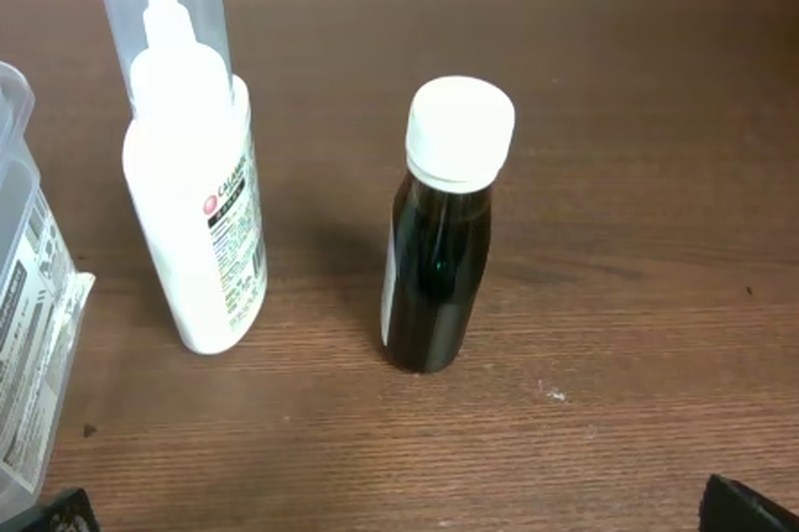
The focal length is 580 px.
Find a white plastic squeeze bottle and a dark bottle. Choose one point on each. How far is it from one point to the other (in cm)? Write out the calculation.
White plastic squeeze bottle: pixel (190, 160), depth ≈ 16.8 cm
Dark bottle: pixel (461, 122), depth ≈ 16.2 cm
Gap across the image ≈ 7.8 cm
Depth gap = 16.8 - 16.2 = 0.6 cm
Straight-line distance = sqrt(gap across the image^2 + depth gap^2) = sqrt(7.8^2 + 0.6^2) = 7.8 cm
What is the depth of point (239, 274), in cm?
21.1
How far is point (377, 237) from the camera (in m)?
0.286
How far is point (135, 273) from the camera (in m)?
0.263
